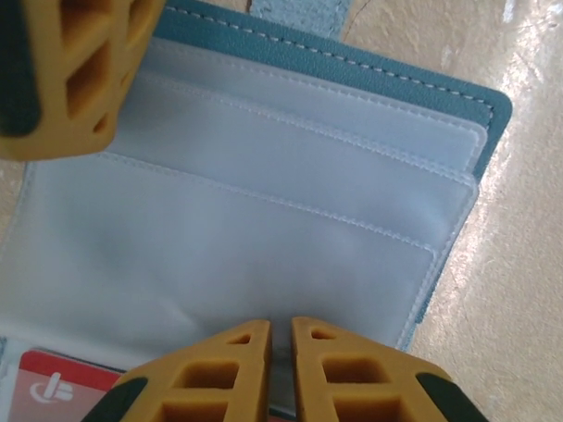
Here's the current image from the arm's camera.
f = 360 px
### Less than 21 centimetres from the camera: is that where the spot at pixel (429, 263) is?
A) Yes
B) No
A

### So how far away from us is the card holder at (291, 204) in this picture?
A) 8.5 centimetres
B) 13.9 centimetres
A

### What's the camera depth reading for the spot at pixel (116, 169)?
A) 14.3 centimetres
B) 8.5 centimetres
B

